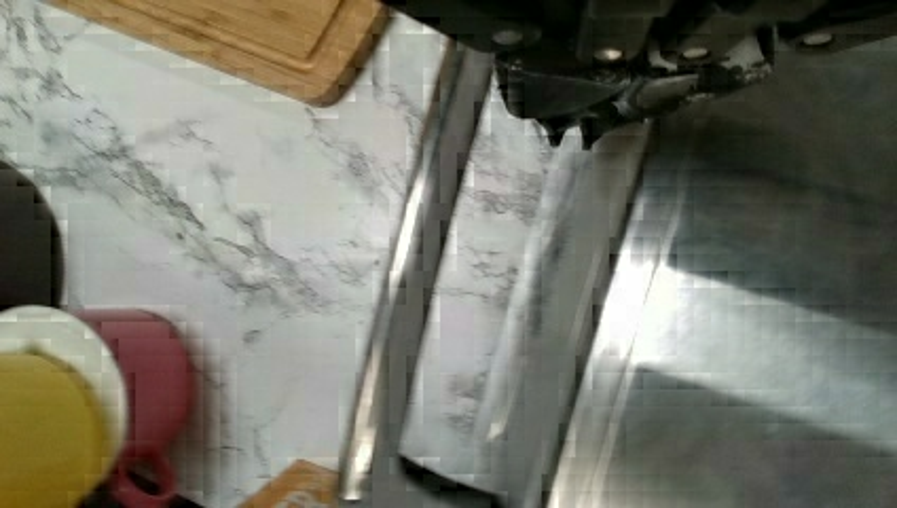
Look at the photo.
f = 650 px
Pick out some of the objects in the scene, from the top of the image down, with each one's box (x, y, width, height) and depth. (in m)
1. wooden cutting board: [51, 0, 336, 106]; 0.408 m
2. metal sink: [550, 51, 347, 457]; 0.178 m
3. black round pan: [0, 161, 63, 150]; 0.447 m
4. yellow cup: [0, 307, 127, 201]; 0.341 m
5. red mug: [74, 309, 121, 199]; 0.397 m

